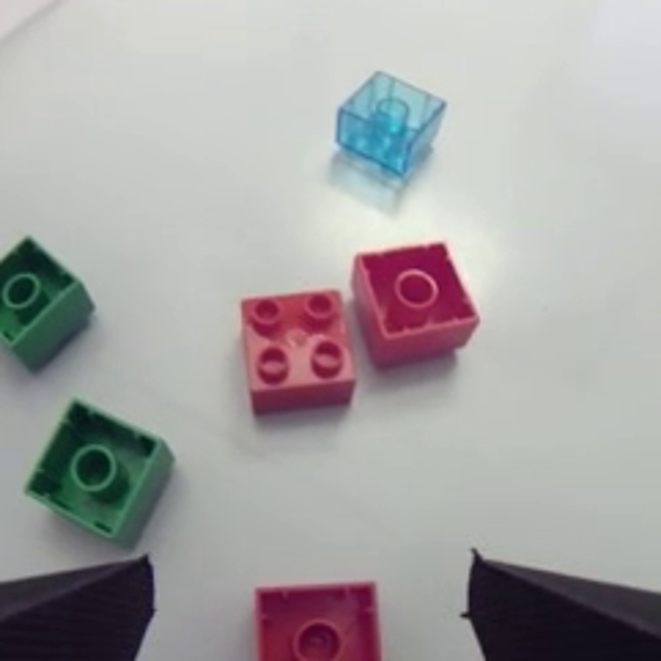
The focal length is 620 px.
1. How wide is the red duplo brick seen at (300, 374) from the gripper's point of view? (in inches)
Roughly 1.2 in.
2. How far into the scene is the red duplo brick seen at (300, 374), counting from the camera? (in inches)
Maybe 7.2 in.
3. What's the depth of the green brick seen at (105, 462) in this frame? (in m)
0.173 m or so.
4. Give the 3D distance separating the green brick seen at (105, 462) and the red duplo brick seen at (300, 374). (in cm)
approx 6.3 cm
